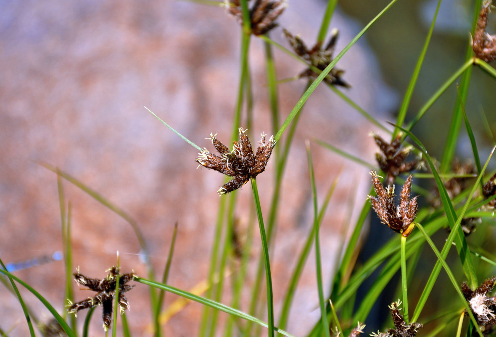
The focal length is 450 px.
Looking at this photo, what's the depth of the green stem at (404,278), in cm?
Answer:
Approximately 15.2 centimeters.
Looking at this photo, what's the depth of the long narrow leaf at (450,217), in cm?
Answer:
Approximately 16.6 centimeters.
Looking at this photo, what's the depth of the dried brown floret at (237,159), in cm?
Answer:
Approximately 14.1 centimeters.
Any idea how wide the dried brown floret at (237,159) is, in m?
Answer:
I'd put it at 0.023 meters.
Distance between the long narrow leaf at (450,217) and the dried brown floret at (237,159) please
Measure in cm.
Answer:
8.5 centimeters
